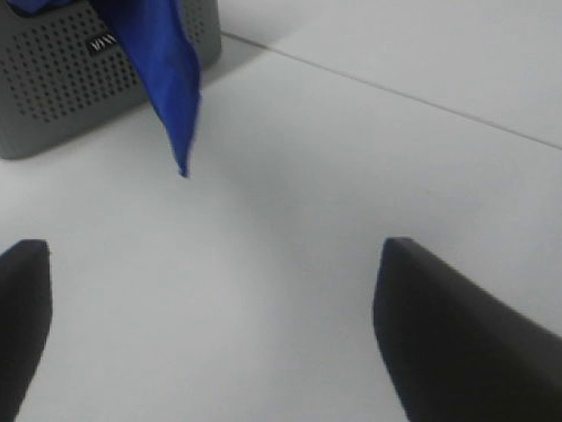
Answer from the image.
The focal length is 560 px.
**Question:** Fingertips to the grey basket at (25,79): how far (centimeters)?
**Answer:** Something like 41.1 centimetres.

